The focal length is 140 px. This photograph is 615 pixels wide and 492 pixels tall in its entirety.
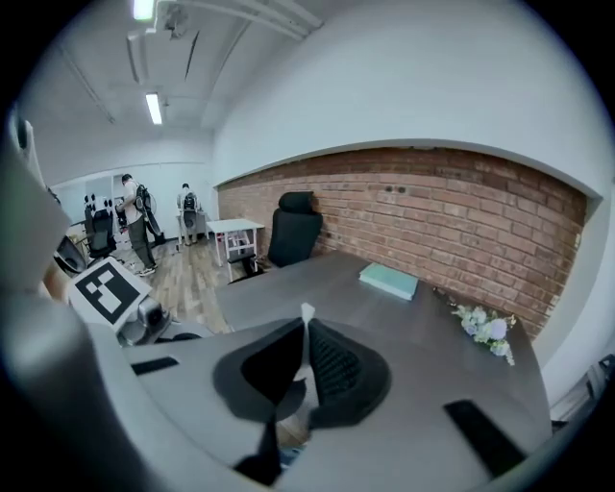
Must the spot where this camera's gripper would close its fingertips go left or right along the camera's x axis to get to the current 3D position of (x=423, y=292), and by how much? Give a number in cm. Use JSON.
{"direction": "right", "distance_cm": 52.9}

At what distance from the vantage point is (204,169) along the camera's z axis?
314.7cm

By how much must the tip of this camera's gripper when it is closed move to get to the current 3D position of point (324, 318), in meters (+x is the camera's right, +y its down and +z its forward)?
(0.054, 0.173, 0.315)

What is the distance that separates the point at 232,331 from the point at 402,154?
1.05 meters

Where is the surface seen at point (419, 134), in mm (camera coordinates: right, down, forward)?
(474, -483, 435)

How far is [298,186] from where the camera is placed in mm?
1213

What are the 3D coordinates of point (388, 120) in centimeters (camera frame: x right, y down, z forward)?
(37.9, -60.0, 50.6)

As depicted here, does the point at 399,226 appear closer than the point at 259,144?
Yes

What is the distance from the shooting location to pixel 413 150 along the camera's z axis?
0.56 meters

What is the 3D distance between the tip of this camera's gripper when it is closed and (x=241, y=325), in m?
0.37

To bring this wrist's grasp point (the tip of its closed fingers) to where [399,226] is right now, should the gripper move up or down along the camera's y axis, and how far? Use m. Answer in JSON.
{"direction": "up", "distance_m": 0.162}

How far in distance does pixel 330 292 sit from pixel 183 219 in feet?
13.49

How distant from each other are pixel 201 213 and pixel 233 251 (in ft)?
8.51

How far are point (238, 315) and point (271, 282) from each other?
0.21 meters

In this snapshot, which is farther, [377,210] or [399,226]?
[377,210]

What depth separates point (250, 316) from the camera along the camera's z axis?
0.40 meters

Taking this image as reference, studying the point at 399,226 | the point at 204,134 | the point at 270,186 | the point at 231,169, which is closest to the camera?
the point at 399,226

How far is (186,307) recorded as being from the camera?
50.35 inches

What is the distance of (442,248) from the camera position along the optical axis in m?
0.56

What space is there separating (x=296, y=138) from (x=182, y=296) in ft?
7.08

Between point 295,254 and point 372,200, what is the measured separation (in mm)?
659

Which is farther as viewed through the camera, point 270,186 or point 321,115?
point 270,186

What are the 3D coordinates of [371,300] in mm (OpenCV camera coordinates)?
(239, 208, 510)

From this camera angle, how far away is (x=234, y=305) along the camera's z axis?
0.44 m

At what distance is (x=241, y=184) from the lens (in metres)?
2.13

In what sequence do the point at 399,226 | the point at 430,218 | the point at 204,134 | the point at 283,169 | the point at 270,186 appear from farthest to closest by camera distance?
the point at 204,134
the point at 270,186
the point at 283,169
the point at 399,226
the point at 430,218

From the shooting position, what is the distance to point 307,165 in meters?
1.09
